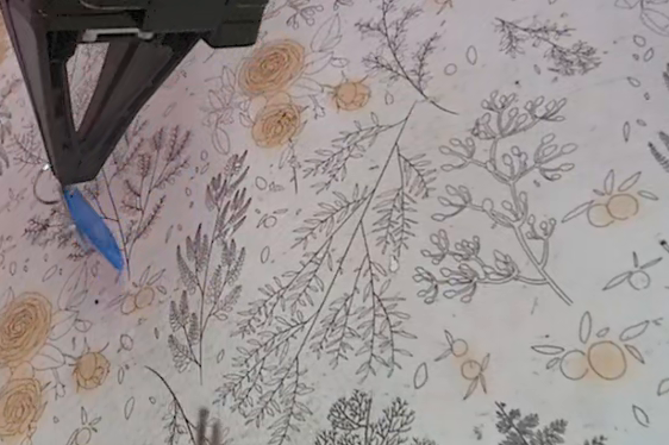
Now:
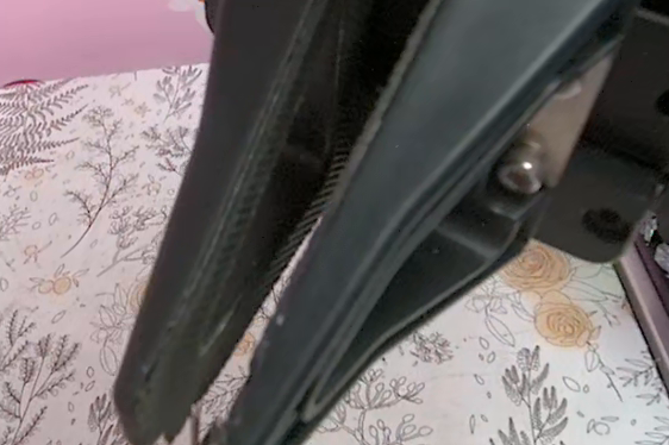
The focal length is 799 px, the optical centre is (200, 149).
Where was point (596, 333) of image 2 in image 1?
out of view
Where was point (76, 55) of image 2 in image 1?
out of view
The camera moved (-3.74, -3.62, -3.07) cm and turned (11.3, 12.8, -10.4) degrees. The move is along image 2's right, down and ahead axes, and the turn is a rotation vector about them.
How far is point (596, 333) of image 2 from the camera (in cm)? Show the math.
In image 1: out of view, so can't triangulate
Depth ≈ 38.7 cm
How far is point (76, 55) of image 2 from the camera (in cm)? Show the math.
In image 1: out of view, so can't triangulate
Depth ≈ 73.1 cm
